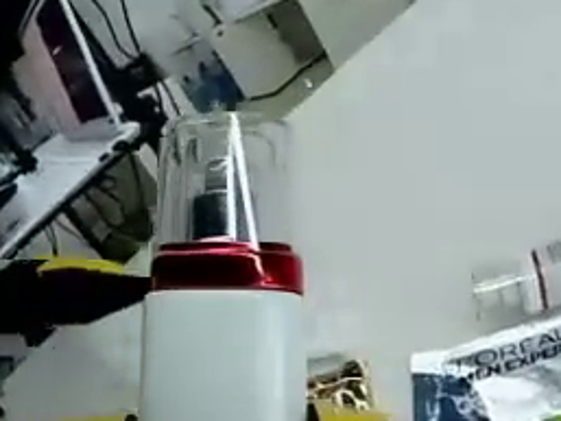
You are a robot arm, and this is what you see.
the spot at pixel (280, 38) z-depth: 359cm
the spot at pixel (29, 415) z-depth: 38cm
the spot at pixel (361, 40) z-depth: 271cm
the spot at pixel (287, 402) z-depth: 9cm
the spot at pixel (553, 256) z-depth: 21cm
